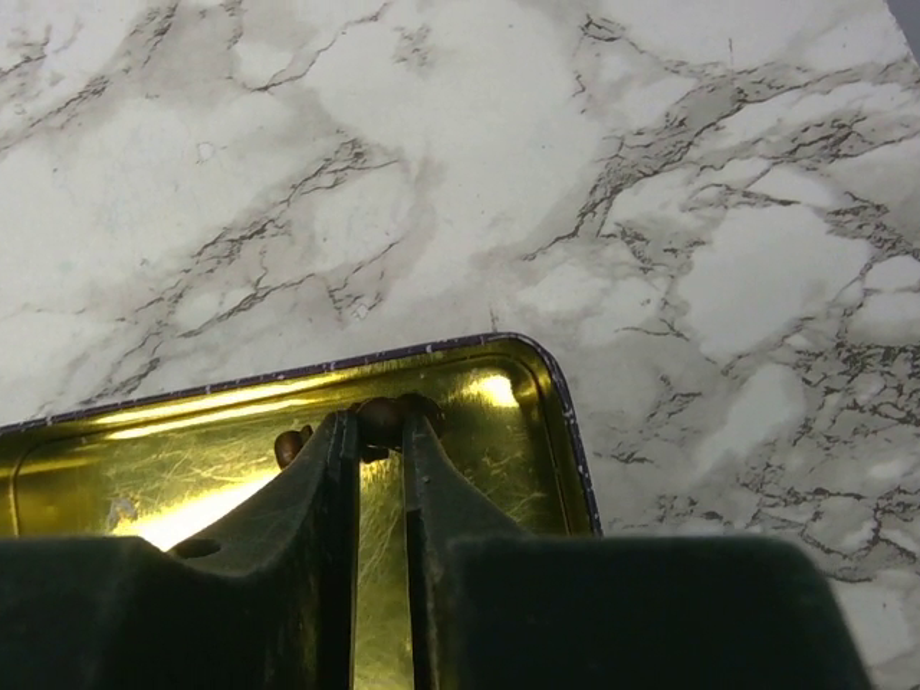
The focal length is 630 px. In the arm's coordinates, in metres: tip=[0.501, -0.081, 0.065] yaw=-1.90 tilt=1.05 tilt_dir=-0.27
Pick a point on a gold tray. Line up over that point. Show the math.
Gold tray: at (140, 467)
Going straight down, the gripper lands at: (403, 434)
Error right in the image ≈ -0.081 m
Error up in the image ≈ -0.010 m
Image right, in the arm's axes = (cos(yaw), sin(yaw)) = (cos(-1.90), sin(-1.90)) = (-0.323, -0.946)
Image up, in the arm's axes = (-sin(yaw), cos(yaw)) = (0.946, -0.323)
Move = error right × image right + error up × image up = -0.081 × (-0.323, -0.946) + (-0.010) × (0.946, -0.323) = (0.017, 0.080) m
New position = tip + move = (0.501, -0.081) + (0.017, 0.080) = (0.518, -0.001) m
Length of the move = √(0.017² + 0.080²) = 0.082 m
Lined up before the move (within 0.02 m)? 0.082 ≥ 0.02, so no
